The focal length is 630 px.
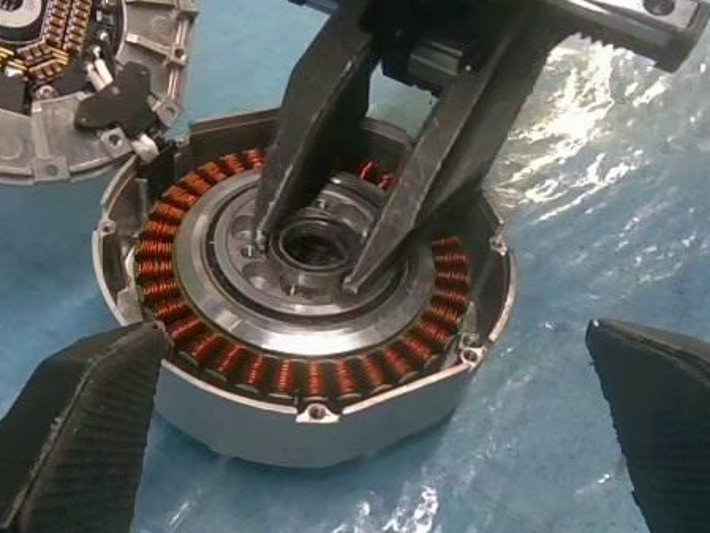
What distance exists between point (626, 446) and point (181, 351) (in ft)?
0.27

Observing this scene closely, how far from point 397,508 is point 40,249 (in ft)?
0.39

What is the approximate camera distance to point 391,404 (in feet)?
0.38

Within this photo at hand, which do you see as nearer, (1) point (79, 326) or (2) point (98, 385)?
(2) point (98, 385)

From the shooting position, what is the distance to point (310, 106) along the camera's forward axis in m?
0.14

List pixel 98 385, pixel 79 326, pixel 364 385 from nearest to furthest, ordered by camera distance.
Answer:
pixel 98 385, pixel 364 385, pixel 79 326

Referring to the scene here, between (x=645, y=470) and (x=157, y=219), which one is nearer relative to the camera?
(x=645, y=470)

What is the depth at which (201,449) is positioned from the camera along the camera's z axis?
0.14 meters

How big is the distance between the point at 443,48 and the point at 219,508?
0.12 m

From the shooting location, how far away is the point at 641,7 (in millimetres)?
133

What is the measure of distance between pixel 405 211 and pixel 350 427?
1.78 inches

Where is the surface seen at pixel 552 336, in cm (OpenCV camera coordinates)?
(5.6, 2.0, 18.1)

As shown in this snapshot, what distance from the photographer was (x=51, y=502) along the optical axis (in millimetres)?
61

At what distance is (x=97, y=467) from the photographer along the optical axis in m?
0.07

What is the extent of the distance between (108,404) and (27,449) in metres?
0.01

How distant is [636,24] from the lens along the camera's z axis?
13.4cm

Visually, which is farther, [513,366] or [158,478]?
[513,366]

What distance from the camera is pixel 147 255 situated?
0.445 feet

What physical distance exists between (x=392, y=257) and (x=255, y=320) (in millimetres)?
32

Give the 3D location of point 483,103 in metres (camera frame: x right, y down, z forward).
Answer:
(0.027, -0.034, 0.135)

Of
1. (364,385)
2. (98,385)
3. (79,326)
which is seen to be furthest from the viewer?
(79,326)

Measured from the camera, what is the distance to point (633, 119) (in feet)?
0.86

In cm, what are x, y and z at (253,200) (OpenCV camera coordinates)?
(-2.4, -1.6, 14.7)
